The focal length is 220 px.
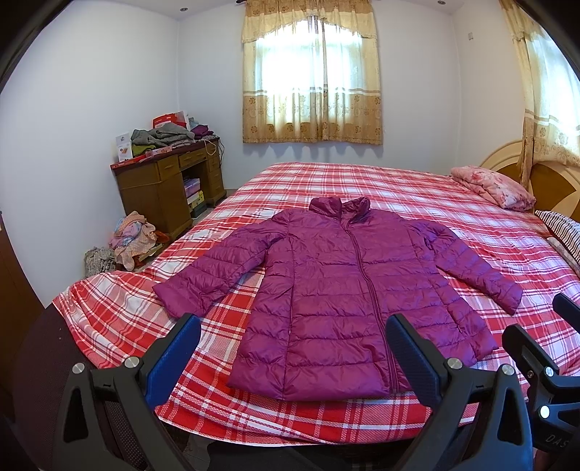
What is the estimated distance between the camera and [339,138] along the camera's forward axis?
2.014m

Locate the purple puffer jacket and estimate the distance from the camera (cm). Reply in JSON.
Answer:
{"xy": [337, 290], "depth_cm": 38.7}

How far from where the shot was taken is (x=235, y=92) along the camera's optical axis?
75.92 inches

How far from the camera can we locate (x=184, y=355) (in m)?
0.088

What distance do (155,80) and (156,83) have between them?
0.041 meters

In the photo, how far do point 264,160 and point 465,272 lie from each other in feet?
7.533

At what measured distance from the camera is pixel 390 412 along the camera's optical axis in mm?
220

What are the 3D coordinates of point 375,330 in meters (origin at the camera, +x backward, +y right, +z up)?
(-0.307, 0.127, -0.123)

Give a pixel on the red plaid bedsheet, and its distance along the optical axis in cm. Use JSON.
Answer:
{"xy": [362, 181], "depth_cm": 105.8}

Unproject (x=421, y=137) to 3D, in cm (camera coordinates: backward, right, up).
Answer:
(-183.1, 135.3, 118.0)

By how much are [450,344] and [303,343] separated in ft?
0.773

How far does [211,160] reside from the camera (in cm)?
212.0

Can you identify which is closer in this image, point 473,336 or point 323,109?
point 473,336

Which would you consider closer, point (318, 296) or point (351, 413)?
point (351, 413)

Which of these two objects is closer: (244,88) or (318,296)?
(318,296)

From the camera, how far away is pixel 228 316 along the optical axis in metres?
0.370

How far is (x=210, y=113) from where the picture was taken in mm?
2076

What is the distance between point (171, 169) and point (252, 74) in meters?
1.321

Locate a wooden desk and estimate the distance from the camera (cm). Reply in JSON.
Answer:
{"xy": [166, 188], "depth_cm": 152.3}

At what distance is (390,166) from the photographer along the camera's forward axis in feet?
6.881
